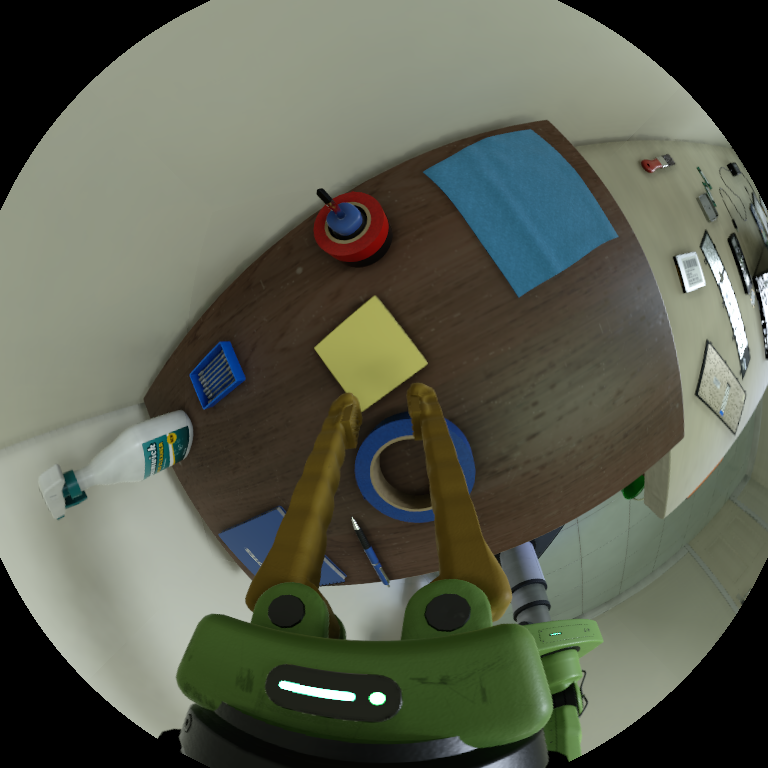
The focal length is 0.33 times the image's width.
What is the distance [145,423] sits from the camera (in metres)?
0.23

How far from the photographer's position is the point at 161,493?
0.36 metres

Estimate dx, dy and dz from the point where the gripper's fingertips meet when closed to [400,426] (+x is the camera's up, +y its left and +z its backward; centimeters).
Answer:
(-2.1, -1.4, -4.1)

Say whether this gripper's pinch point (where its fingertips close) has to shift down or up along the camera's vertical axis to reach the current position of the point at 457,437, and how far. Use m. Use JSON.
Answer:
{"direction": "down", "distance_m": 0.030}

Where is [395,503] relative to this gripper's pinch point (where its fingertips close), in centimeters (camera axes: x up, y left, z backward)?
(-10.2, -1.1, -5.8)

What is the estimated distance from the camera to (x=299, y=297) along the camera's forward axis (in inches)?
9.42

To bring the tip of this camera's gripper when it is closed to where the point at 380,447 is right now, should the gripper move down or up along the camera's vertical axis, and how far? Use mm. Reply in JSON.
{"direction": "down", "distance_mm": 41}

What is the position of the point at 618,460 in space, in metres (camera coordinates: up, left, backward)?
(-0.088, -0.269, -0.193)

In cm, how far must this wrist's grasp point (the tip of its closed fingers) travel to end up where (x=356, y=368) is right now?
6.8

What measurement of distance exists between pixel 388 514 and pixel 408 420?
0.10 m

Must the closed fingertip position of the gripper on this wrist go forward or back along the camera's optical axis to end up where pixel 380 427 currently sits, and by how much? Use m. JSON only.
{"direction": "forward", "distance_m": 0.045}

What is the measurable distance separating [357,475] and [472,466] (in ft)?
0.35

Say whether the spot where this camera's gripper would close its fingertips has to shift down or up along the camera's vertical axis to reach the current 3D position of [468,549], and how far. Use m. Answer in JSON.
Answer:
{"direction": "down", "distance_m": 0.026}

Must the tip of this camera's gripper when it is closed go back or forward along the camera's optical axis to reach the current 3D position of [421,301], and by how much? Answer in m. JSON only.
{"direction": "forward", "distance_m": 0.043}

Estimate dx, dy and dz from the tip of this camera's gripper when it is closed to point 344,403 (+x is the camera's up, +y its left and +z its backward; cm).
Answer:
(0.3, 2.5, 1.3)

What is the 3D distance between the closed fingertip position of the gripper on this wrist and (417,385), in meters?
0.03

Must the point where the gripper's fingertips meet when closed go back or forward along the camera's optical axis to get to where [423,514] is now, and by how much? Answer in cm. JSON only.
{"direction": "forward", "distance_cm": 5.2}

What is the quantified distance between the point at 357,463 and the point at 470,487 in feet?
0.35

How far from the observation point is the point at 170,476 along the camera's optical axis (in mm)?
396

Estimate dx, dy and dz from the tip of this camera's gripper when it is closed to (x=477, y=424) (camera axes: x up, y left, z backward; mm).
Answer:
(-22, -87, -51)
